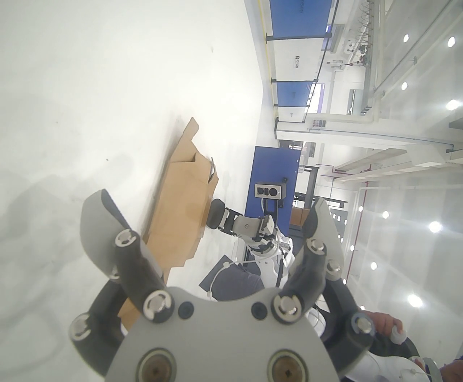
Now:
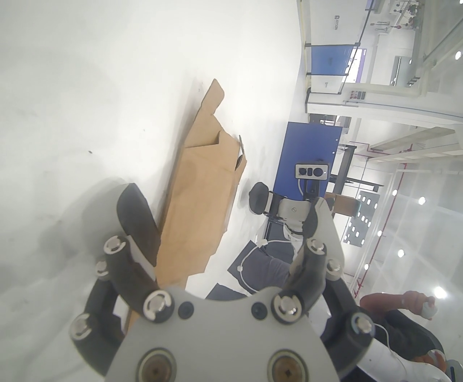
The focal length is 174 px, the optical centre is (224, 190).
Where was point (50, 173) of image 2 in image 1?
[85, 174]
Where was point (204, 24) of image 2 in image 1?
[184, 79]
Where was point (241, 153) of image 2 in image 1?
[213, 171]
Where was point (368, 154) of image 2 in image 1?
[333, 174]
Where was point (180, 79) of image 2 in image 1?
[167, 116]
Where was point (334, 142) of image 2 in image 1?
[294, 163]
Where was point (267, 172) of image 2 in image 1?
[237, 191]
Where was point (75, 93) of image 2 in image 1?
[104, 126]
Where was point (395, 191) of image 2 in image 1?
[361, 207]
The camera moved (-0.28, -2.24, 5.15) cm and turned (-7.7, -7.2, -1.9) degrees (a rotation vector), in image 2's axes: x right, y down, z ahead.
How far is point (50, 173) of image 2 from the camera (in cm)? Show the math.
In image 1: (85, 174)
Lens distortion: too large to triangulate
Depth by eye ≈ 7.2 cm
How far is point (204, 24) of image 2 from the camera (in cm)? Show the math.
In image 1: (184, 79)
Lens distortion: too large to triangulate
Depth by eye ≈ 13.3 cm
